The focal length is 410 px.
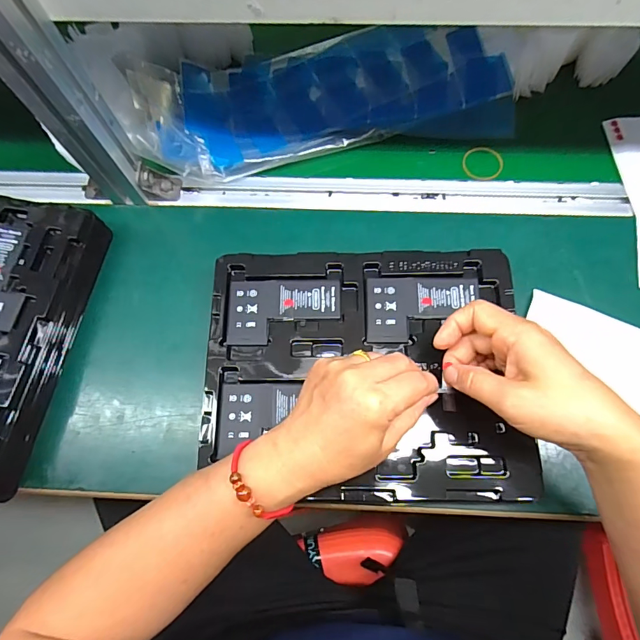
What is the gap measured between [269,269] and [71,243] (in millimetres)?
194

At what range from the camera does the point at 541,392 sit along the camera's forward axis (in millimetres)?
251

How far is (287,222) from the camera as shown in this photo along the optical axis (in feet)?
1.525

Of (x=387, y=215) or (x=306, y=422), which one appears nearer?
(x=306, y=422)

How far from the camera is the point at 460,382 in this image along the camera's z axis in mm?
296

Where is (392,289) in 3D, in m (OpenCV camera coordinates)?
(0.068, -0.029, 0.383)

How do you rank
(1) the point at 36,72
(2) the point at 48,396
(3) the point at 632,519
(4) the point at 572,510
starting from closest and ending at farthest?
(3) the point at 632,519 < (1) the point at 36,72 < (4) the point at 572,510 < (2) the point at 48,396

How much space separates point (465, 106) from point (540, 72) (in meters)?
0.102

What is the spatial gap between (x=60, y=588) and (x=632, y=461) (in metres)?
0.383

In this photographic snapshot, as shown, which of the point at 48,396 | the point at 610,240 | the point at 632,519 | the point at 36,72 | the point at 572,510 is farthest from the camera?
the point at 610,240

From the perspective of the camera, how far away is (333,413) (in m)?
0.271

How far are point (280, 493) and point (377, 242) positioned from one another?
0.272m

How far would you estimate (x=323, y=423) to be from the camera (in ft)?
0.900

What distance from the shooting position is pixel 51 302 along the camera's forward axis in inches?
14.86

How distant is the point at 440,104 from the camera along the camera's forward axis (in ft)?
1.531

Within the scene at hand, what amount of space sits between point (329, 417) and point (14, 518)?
4.276 ft

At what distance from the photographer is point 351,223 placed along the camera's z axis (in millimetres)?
456

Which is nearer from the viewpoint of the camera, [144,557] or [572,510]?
[144,557]

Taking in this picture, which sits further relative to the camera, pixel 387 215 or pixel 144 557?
pixel 387 215

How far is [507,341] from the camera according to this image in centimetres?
27.6

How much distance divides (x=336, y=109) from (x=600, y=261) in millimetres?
331

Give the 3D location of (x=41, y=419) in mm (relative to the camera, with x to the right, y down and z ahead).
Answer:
(-262, 94, 384)

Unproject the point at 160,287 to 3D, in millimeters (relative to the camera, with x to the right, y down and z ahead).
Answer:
(-168, -34, 430)
